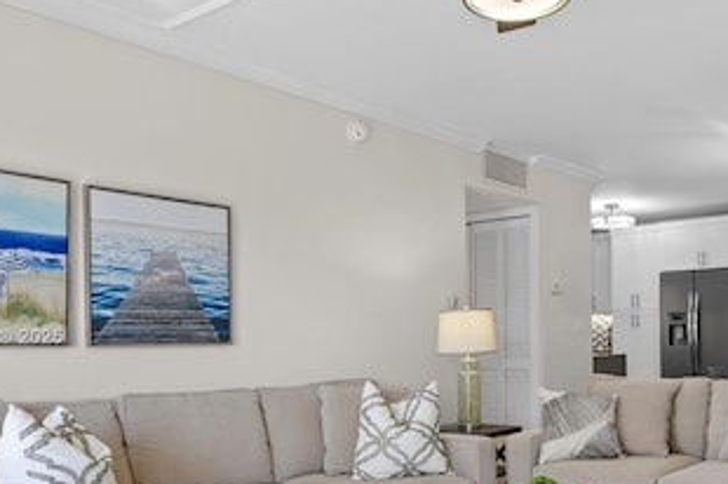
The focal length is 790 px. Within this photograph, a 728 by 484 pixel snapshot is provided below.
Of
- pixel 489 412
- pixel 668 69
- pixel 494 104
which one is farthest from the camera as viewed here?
pixel 489 412

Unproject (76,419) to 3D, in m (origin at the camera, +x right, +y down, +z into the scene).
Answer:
(-1.04, 0.67, 3.09)

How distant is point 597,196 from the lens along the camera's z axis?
23.6 ft

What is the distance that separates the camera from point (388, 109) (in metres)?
4.78

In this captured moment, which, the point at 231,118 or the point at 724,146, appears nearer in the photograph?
the point at 231,118

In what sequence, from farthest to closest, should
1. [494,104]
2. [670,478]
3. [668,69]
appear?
1. [494,104]
2. [668,69]
3. [670,478]

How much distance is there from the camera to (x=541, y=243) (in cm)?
596

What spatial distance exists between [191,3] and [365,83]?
1.12 m

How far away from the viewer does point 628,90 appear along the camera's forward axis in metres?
4.30

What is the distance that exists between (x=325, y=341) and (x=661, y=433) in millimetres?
1883

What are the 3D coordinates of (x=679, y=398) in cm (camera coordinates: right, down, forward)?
(168, 83, 393)

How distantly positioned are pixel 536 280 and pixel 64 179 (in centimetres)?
347

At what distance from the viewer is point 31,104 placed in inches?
137

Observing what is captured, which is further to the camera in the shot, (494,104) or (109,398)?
(494,104)

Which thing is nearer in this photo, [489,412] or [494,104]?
[494,104]

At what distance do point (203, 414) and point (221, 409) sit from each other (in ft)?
0.32

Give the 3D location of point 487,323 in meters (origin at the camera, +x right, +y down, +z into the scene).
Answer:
(0.71, 0.46, 4.43)

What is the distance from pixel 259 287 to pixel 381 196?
40.9 inches

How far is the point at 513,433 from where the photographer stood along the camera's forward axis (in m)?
4.20

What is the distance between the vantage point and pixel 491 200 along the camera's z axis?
5919 mm

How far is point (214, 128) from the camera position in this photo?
13.3 ft

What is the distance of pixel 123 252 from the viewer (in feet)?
12.1

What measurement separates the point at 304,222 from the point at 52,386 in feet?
4.93
